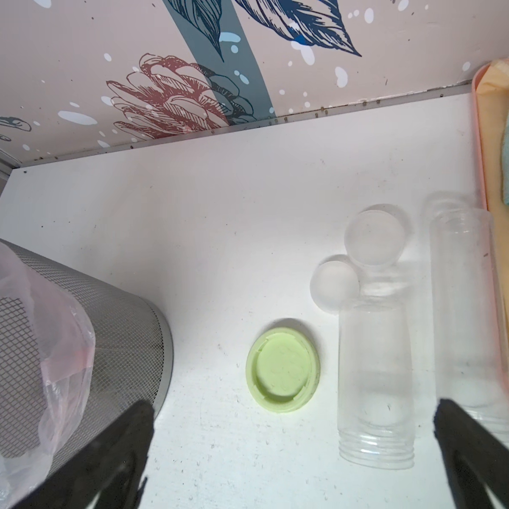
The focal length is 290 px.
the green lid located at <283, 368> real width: 80 millimeters
